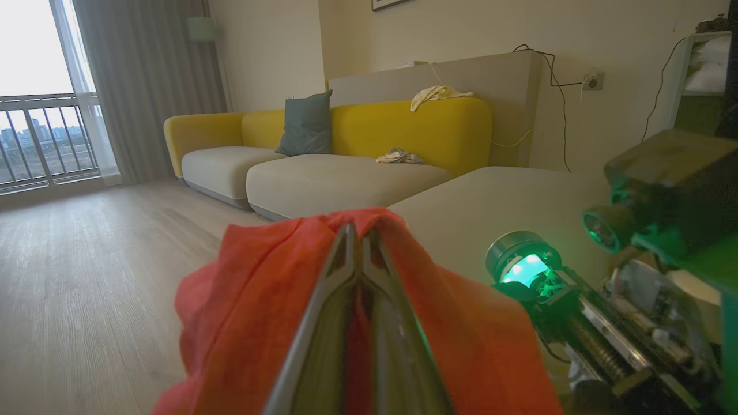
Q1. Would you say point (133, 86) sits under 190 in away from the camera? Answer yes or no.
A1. Yes.

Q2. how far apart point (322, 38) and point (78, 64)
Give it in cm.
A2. Approx. 224 cm.

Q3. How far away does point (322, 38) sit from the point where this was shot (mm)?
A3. Approx. 2205 mm.

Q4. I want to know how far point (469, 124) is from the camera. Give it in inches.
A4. Approx. 53 in.

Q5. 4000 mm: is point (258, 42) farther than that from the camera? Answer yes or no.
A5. No.

